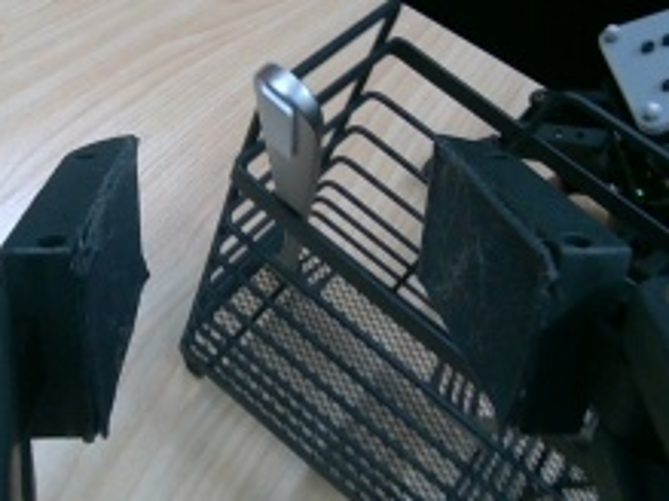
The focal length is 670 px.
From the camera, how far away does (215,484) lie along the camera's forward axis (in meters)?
0.242

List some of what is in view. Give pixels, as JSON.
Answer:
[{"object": "basket", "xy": [361, 352]}, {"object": "handle", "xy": [291, 135]}]

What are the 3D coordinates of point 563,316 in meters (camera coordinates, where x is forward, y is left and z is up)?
(0.083, -0.027, -0.008)

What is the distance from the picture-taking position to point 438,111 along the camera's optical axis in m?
0.411

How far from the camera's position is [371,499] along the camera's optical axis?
25.7cm

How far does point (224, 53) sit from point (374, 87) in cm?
9.3

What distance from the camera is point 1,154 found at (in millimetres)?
290

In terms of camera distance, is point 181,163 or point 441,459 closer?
point 441,459

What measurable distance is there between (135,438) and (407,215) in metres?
0.185

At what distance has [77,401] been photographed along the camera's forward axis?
3.19 inches

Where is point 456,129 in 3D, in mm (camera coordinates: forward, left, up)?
(406, -71, 73)

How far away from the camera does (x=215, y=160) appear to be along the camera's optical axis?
33.1cm

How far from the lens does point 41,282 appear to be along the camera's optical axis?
75mm

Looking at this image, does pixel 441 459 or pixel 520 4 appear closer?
pixel 441 459

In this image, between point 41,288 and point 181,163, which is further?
point 181,163

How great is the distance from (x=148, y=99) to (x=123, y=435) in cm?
18.0

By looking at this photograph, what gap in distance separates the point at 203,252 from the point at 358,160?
0.114m

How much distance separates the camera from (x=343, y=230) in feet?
1.115
